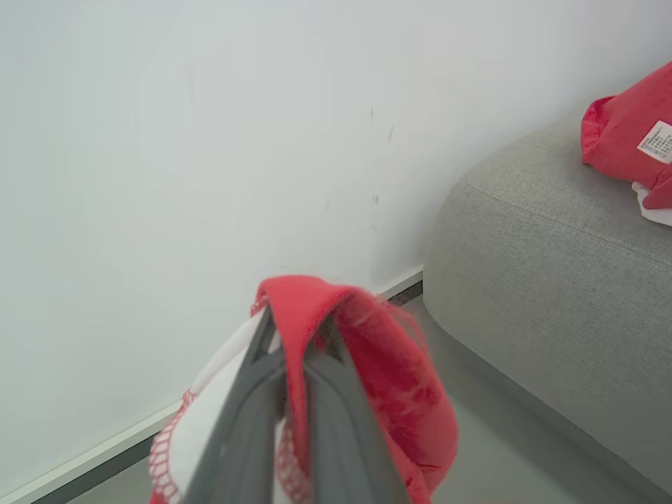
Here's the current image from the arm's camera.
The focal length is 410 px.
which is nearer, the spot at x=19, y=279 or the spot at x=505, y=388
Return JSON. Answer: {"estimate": "spot at x=19, y=279"}
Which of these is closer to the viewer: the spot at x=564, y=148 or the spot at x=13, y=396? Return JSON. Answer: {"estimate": "spot at x=13, y=396"}
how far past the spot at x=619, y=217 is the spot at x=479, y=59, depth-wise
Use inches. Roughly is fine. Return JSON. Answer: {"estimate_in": 10}
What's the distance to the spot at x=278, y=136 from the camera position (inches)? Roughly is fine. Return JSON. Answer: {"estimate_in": 20}
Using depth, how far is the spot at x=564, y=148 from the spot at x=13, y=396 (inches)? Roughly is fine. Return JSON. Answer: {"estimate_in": 29}
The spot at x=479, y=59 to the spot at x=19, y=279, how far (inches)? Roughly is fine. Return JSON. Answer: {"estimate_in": 28}
